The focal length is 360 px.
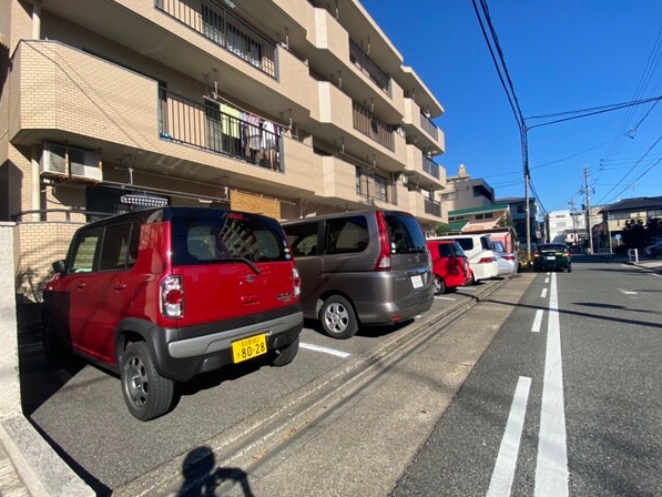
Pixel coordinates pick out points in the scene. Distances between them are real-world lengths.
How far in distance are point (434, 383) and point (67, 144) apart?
739cm

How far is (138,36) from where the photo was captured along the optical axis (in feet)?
26.2

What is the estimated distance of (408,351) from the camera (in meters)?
4.94

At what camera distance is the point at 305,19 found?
12.1 metres

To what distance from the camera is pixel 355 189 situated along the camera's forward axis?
14.6m

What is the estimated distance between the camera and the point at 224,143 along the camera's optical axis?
10188 millimetres

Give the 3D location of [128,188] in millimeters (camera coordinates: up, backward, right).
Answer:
(1282, -7983, -4277)

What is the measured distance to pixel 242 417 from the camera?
120 inches

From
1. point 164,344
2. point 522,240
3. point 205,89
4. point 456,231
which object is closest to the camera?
point 164,344

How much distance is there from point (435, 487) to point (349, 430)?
2.83 feet

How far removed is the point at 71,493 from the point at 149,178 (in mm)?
8042

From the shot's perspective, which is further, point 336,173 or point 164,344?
point 336,173

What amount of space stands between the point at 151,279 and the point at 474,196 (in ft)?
150

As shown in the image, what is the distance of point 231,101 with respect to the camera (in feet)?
36.0

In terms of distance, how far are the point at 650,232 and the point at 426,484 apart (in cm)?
5301

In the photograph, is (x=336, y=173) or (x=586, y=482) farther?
(x=336, y=173)

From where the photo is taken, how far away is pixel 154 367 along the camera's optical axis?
292 cm

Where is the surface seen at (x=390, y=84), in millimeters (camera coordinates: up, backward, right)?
(8553, -19060, 3183)

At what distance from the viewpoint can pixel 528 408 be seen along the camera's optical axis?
305cm

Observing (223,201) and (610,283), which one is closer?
(223,201)

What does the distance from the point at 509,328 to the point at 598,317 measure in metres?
1.97

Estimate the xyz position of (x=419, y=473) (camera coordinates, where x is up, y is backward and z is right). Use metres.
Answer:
(-1.42, -2.26, 0.57)

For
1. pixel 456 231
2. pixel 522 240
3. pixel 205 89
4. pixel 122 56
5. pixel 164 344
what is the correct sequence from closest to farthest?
pixel 164 344, pixel 122 56, pixel 205 89, pixel 456 231, pixel 522 240
